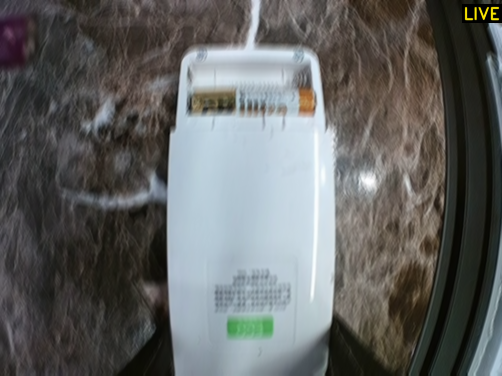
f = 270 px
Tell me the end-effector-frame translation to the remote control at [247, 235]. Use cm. 0.2cm to the left, 4.2cm up and 0.5cm forward.
